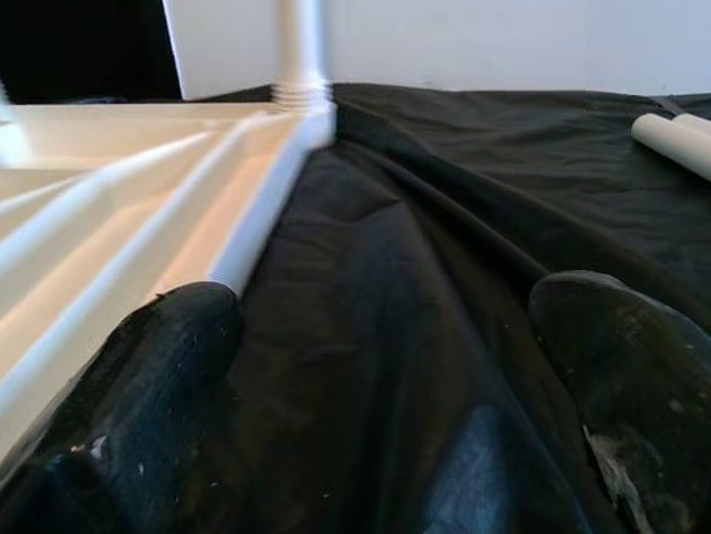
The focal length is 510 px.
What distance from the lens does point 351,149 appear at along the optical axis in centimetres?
40.9

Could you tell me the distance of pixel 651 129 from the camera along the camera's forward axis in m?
0.412

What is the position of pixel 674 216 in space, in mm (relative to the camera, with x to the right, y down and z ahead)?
(193, -30, 299)

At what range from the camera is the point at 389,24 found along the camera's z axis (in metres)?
0.576

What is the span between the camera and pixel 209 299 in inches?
3.38

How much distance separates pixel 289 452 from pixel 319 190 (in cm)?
22.0

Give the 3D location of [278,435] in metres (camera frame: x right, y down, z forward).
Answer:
(-0.025, 0.054, 0.159)

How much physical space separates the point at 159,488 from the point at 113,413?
0.014m

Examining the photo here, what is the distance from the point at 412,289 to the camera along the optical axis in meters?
0.217

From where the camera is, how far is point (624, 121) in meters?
0.475

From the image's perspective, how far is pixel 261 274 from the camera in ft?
0.837

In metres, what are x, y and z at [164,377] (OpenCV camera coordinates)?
(-0.026, 0.015, 0.067)

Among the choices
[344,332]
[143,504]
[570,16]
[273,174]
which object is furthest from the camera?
[570,16]

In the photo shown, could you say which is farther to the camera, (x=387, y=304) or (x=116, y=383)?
(x=387, y=304)

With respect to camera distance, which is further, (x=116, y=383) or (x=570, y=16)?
(x=570, y=16)

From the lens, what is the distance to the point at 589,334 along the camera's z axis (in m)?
0.083

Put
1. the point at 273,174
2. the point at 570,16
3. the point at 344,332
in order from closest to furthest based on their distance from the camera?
the point at 344,332
the point at 273,174
the point at 570,16

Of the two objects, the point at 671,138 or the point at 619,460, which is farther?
the point at 671,138

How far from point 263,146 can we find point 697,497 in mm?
323

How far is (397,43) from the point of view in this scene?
58.6cm

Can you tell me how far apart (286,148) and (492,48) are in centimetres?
36.6

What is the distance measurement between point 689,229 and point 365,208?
18.7cm

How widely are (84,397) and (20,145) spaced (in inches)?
17.23
